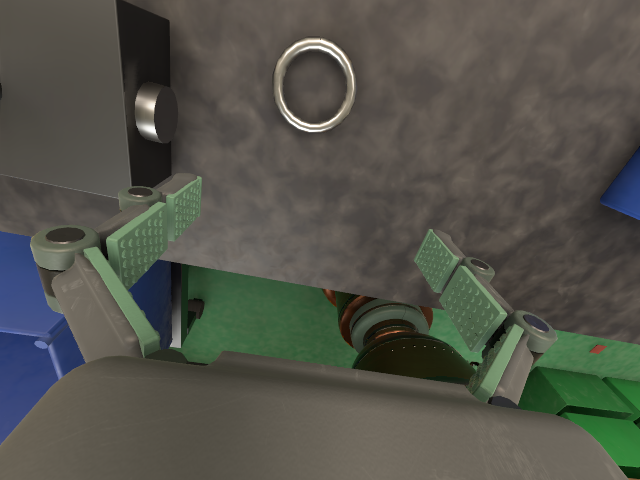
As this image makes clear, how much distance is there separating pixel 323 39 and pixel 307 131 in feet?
0.36

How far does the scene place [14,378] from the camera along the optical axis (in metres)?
1.05

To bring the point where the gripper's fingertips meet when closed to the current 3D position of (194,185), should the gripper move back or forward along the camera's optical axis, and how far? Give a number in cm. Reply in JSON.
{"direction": "back", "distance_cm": 2.3}

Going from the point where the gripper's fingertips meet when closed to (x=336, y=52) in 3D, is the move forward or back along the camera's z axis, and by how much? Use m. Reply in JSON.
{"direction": "forward", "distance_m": 0.177}

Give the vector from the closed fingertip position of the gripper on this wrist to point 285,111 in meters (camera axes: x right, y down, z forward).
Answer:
(-0.046, -0.165, 0.209)

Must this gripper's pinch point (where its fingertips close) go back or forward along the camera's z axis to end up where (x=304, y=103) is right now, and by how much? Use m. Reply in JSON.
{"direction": "forward", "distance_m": 0.219}

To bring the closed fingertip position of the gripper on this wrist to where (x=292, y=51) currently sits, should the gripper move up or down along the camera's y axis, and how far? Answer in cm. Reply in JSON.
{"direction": "up", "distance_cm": 22.4}

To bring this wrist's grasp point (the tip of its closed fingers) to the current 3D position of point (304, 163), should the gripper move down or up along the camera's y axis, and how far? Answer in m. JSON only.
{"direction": "up", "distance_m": 0.108}

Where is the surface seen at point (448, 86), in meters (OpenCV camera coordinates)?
(0.179, -0.213, 0.384)

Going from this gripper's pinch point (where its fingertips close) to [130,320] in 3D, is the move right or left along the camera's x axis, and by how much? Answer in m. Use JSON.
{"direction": "left", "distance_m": 0.044}

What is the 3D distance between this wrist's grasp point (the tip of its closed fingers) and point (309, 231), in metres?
0.32

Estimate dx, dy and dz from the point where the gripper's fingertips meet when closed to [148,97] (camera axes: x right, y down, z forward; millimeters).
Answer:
(-188, -146, 135)

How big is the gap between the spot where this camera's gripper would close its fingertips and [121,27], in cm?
27.8

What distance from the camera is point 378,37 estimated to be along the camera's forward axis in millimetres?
354

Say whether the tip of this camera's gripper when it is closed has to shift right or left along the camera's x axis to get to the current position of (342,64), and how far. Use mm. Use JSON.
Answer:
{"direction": "right", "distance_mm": 31}

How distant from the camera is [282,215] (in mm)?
475

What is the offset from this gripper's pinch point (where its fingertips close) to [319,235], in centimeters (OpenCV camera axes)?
(0.1, 0.3, 32.7)

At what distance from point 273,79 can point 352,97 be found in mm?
107

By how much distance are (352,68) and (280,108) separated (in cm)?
10.7

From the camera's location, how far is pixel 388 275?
1.794ft
